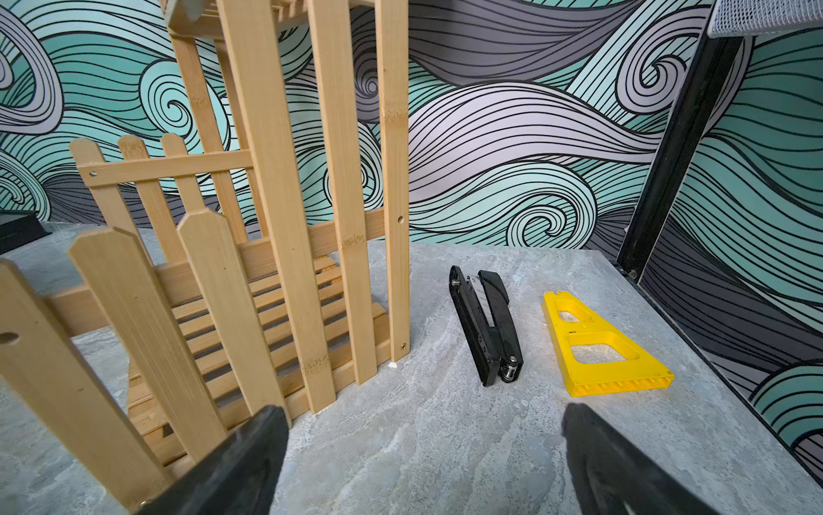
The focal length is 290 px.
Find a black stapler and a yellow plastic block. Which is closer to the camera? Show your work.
Black stapler: pixel (478, 294), depth ≈ 33.8 cm
Yellow plastic block: pixel (641, 372), depth ≈ 25.5 cm
Comparison: 25.5 < 33.8
Answer: yellow plastic block
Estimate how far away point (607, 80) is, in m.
0.398
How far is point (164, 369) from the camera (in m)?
0.152
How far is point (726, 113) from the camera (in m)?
0.356
